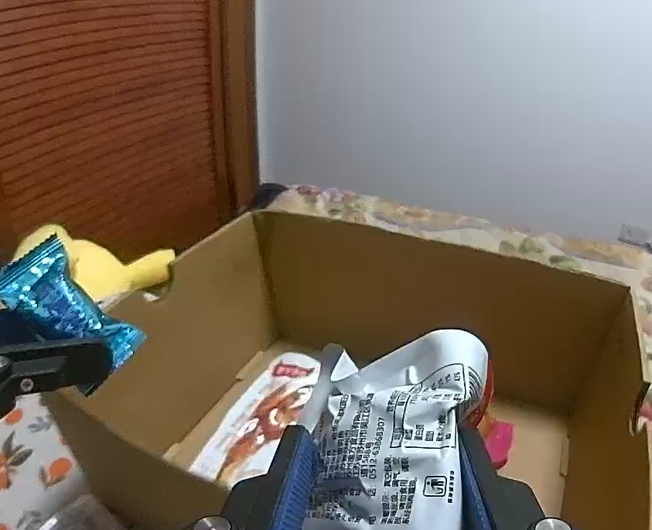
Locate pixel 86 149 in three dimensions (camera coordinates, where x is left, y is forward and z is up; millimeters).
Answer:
(511, 901, 252)

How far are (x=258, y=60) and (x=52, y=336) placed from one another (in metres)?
2.32

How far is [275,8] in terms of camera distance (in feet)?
6.77

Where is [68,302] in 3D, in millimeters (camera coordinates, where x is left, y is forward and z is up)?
(108, 177, -13)

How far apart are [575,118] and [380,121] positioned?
86.5 cm

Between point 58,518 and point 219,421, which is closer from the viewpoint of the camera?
point 58,518

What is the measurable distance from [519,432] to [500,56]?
1.82 meters

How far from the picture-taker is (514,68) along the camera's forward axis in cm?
173.8

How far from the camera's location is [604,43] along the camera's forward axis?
4.970 ft

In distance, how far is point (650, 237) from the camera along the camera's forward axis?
1746 mm

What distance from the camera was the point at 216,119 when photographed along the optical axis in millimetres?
1262

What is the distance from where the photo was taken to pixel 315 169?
2.37 m

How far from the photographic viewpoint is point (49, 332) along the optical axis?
171 millimetres

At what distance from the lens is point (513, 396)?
0.35 metres

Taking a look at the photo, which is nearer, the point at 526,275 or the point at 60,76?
the point at 526,275

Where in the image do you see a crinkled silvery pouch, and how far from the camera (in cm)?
(392, 461), 9.9 cm

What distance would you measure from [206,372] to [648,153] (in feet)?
6.48

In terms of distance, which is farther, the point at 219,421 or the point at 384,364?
the point at 219,421
